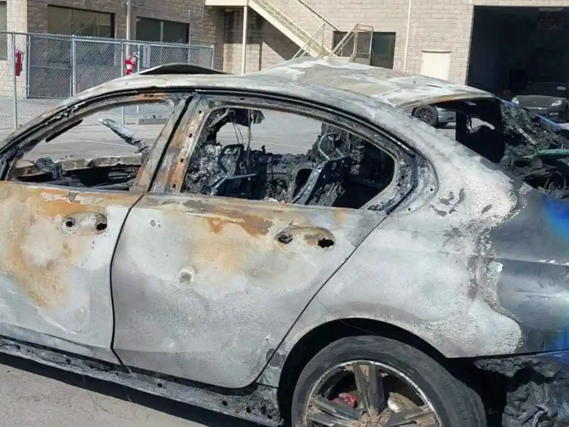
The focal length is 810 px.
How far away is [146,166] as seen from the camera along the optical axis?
12.4 ft

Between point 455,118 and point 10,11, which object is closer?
point 455,118

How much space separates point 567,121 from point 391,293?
2713 cm

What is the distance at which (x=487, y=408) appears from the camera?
3.16 metres

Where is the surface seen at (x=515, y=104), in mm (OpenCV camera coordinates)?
(1211, -570, 4334)

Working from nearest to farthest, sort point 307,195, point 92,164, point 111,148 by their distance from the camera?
point 307,195 → point 92,164 → point 111,148

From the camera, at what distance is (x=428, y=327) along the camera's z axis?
9.59ft

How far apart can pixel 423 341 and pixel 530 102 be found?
24305 millimetres

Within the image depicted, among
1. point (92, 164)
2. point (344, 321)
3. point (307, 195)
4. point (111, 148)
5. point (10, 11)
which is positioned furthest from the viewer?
point (10, 11)

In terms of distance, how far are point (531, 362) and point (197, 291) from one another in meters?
1.40

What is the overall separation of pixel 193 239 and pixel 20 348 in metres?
1.32

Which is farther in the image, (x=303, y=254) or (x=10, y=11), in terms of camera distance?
(x=10, y=11)

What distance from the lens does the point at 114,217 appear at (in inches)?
146

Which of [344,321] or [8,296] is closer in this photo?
[344,321]

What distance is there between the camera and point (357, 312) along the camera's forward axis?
3062 mm

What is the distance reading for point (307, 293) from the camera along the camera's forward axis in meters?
3.19

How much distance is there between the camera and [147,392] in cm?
379

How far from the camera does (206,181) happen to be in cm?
389

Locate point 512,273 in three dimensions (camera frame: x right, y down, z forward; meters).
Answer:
(0.80, 0.21, 2.84)

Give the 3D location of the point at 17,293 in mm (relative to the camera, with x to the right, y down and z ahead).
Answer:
(-1317, 394, 4002)

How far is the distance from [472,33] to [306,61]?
27.0 metres

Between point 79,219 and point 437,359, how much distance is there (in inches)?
70.7

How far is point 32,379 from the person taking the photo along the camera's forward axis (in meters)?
4.42
